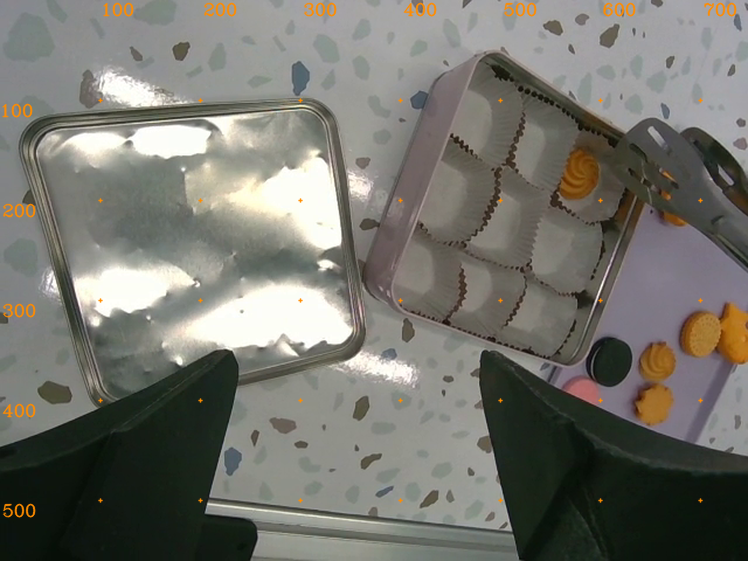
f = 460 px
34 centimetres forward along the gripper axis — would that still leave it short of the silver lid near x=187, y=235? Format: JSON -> {"answer": false}
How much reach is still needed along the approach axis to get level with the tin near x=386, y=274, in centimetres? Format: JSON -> {"answer_cm": 12.8}
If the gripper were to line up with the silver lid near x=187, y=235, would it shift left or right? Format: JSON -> {"answer": "left"}
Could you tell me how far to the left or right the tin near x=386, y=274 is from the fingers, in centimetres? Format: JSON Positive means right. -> {"right_cm": 1.2}
